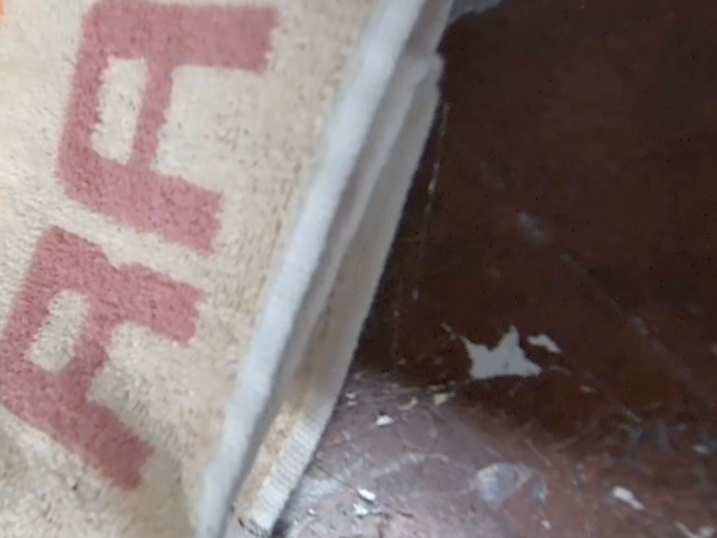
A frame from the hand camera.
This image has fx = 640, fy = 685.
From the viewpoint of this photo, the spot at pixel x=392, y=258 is 0.14 meters away.
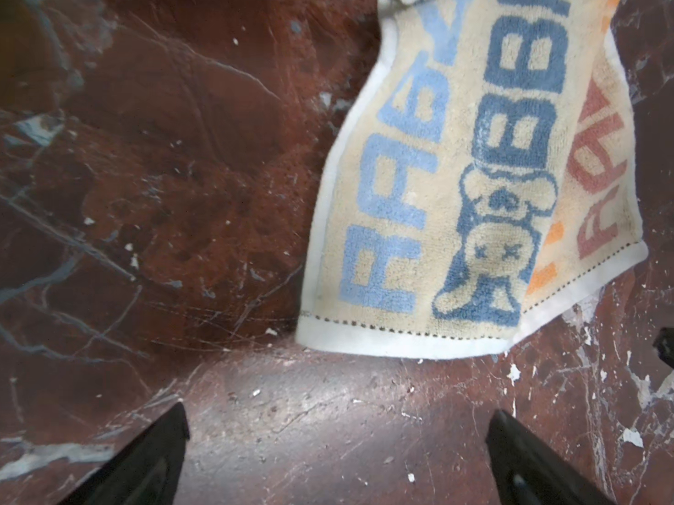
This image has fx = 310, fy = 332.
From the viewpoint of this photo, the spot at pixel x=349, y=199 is 0.14 meters away.
